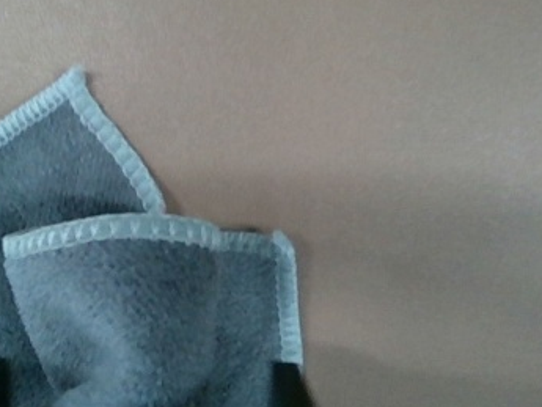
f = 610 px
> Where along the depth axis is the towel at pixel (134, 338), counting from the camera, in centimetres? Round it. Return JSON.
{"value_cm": 13}
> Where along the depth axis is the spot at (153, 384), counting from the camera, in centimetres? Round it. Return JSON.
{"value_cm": 13}
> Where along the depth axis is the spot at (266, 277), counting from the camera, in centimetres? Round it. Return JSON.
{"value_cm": 18}
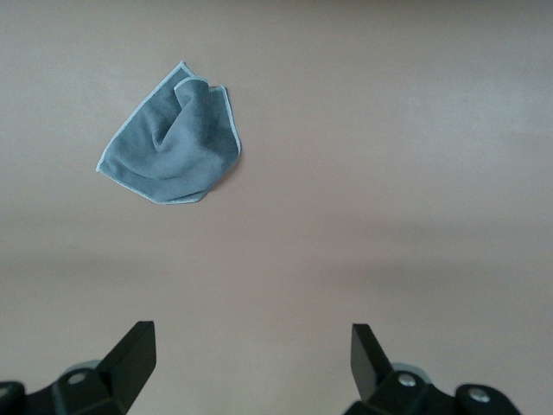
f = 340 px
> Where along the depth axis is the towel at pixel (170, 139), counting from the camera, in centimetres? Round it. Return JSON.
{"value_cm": 53}
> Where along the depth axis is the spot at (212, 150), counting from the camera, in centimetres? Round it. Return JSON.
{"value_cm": 52}
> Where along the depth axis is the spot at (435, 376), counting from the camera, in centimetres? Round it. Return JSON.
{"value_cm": 63}
